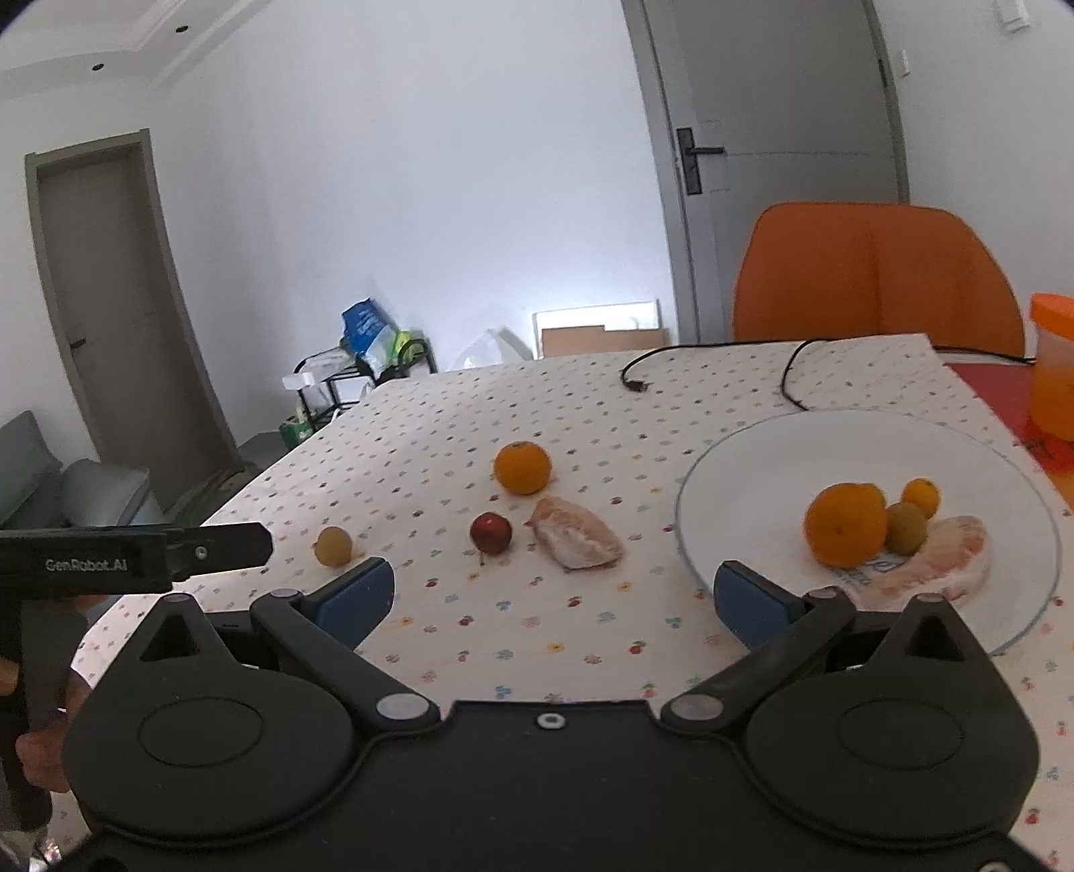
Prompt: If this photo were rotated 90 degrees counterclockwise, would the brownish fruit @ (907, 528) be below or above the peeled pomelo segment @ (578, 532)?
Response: Above.

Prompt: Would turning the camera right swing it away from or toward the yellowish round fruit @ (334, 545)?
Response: Away from.

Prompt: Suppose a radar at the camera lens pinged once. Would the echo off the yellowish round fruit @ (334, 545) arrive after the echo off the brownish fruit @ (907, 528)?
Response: Yes.

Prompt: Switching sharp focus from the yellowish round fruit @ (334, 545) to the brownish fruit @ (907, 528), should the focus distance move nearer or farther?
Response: Nearer.

